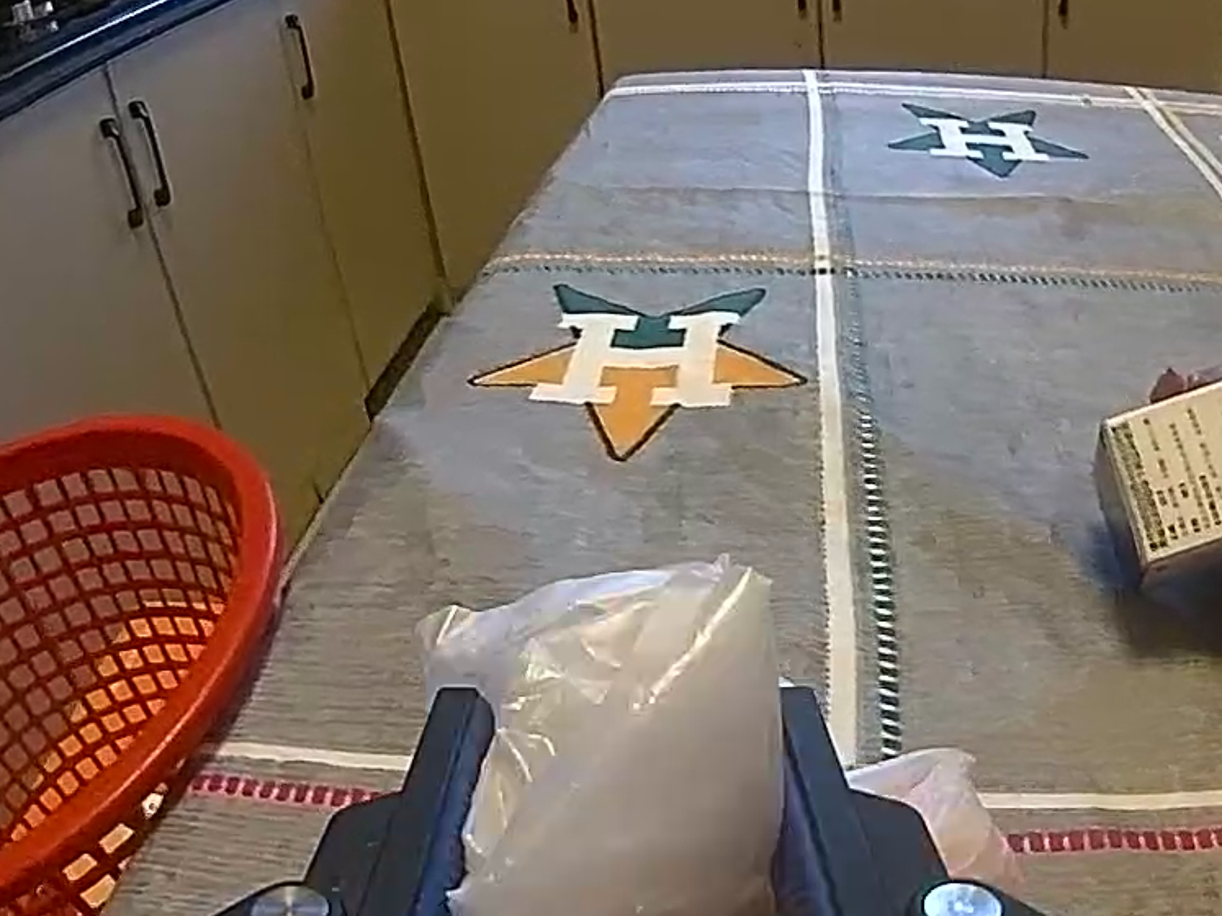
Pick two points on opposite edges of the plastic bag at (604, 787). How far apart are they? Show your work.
Physical span: about 3.1 cm
Edges: (473, 801), (779, 770)
Span in the image = sqrt((779 - 473)^2 + (801 - 770)^2) = 308 px
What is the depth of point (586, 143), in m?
0.500
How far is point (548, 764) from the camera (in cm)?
9.3
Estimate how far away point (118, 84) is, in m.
0.938
